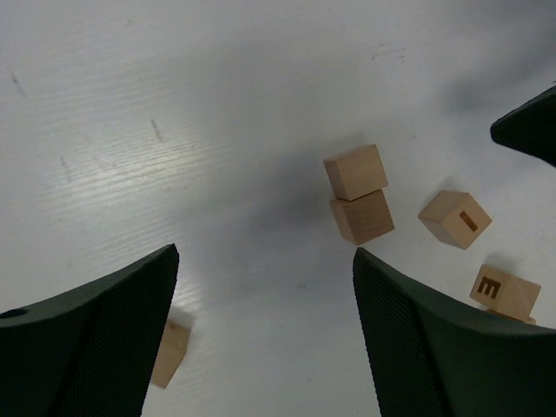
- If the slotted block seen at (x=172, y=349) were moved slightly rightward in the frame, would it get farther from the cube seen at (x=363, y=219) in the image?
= no
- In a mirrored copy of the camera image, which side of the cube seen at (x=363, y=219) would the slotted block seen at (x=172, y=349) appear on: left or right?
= right
